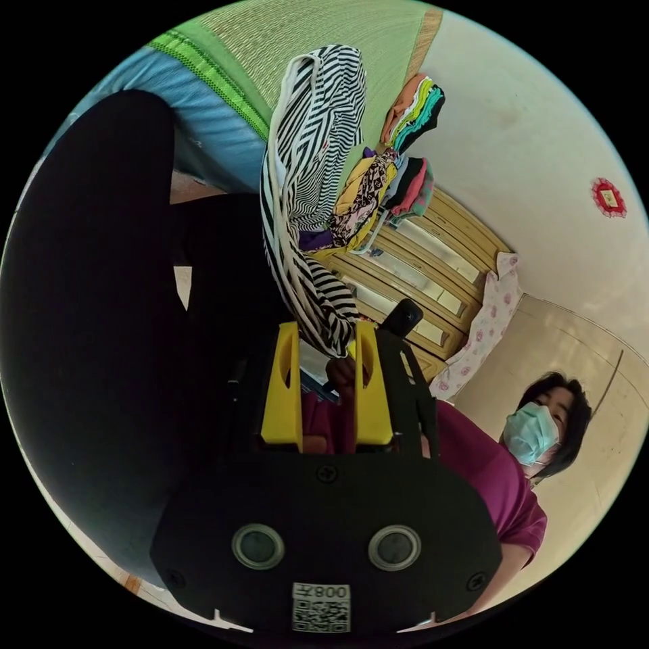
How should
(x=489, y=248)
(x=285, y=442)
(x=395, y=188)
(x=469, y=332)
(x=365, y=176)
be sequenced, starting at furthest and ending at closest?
(x=469, y=332) > (x=489, y=248) > (x=395, y=188) > (x=365, y=176) > (x=285, y=442)

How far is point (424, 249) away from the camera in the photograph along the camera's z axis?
1260 mm

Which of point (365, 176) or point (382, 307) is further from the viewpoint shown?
point (382, 307)

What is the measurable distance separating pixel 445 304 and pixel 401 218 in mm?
769

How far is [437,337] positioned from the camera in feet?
4.742

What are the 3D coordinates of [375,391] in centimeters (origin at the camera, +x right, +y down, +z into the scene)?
(2.0, 2.6, 7.7)

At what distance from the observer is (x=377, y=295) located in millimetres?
1439

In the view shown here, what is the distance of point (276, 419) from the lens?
6.7cm

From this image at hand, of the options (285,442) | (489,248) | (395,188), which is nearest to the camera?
(285,442)

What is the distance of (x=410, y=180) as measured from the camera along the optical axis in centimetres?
81.7

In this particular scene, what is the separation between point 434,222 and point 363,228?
0.865m

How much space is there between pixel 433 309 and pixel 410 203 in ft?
2.771

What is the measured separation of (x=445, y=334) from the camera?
142.1 cm

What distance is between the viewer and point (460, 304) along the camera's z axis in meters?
1.339

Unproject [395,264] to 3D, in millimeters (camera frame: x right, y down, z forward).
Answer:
(522, -502, 1354)

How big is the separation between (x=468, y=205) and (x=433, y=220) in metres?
0.344

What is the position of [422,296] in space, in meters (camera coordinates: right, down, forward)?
(0.746, -0.266, 1.379)

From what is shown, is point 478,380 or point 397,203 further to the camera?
point 478,380

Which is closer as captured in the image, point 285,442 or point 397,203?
point 285,442

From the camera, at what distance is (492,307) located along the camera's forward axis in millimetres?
1193

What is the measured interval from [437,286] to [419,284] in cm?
15.5

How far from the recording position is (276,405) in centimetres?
7.1

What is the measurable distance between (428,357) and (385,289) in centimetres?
67.5
